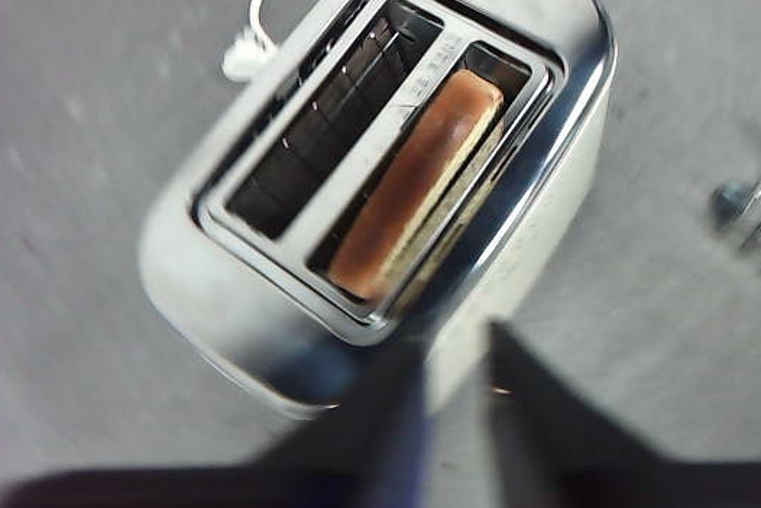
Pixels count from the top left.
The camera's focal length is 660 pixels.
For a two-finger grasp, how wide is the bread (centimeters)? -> 2.7
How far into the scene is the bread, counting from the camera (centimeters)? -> 27.3
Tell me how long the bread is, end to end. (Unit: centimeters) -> 10.9
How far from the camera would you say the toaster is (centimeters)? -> 30.3
